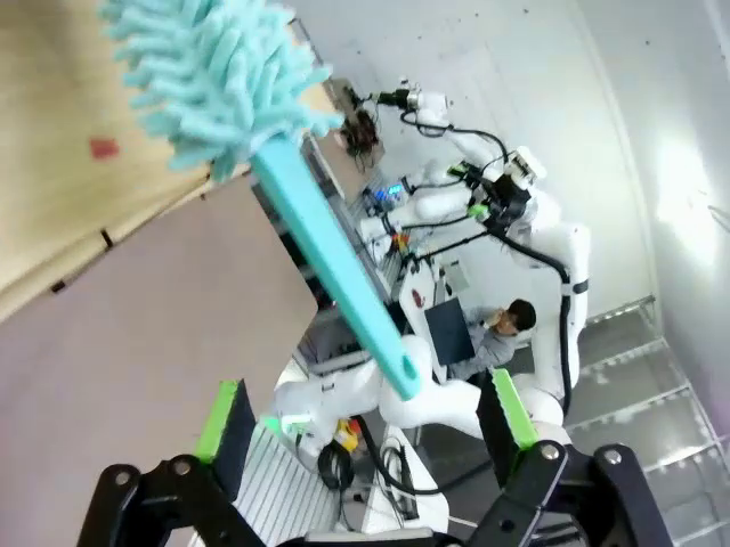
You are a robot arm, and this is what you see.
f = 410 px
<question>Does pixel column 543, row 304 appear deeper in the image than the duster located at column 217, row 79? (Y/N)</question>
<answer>Y.</answer>
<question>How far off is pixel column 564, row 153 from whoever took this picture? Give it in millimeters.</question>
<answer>Its depth is about 3028 mm.</answer>
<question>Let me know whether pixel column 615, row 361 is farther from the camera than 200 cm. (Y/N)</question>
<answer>Y.</answer>
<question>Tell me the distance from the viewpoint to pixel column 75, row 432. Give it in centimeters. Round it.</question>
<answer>Looks like 41 cm.</answer>
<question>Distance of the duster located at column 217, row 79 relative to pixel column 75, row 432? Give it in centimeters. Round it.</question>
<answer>Straight line: 48 cm.</answer>
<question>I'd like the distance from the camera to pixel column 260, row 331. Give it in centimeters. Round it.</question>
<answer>Approximately 85 cm.</answer>
